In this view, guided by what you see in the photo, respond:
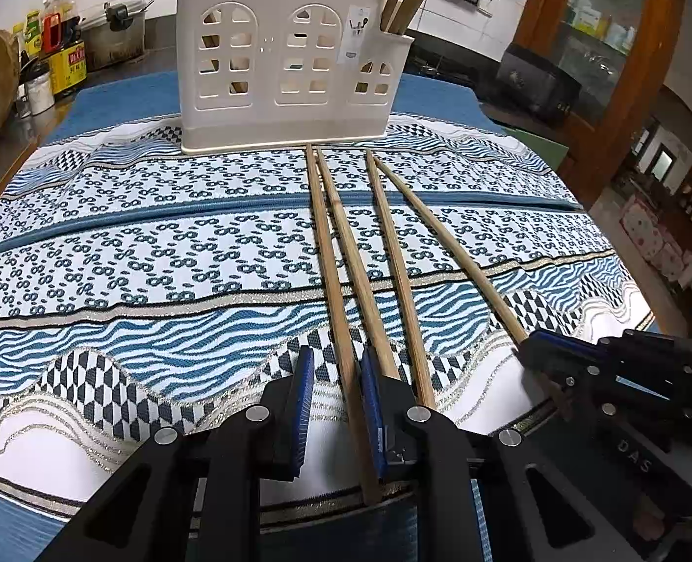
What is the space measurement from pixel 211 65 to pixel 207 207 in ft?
0.344

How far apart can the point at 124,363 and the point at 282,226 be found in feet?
0.379

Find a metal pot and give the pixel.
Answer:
[115, 31]

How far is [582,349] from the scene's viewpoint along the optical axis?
4.76 inches

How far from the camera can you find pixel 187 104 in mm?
173

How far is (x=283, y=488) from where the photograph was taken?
0.094 meters

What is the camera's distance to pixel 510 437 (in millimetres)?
65

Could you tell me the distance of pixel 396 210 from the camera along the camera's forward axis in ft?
0.678

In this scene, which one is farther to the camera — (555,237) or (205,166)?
(555,237)

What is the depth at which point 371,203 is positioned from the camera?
0.205m

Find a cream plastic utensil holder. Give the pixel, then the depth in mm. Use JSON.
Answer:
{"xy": [281, 61], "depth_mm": 171}

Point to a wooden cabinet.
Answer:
(605, 36)

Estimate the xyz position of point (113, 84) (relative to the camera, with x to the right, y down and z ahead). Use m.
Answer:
(-0.345, -0.295, 0.275)

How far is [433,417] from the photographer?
0.077m

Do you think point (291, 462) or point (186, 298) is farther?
point (186, 298)

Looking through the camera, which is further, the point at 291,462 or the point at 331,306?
the point at 331,306

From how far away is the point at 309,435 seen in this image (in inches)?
4.30

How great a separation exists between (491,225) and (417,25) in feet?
3.668

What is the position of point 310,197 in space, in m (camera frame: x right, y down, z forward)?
(-0.023, -0.055, 0.193)

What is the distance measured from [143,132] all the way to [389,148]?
0.239 m
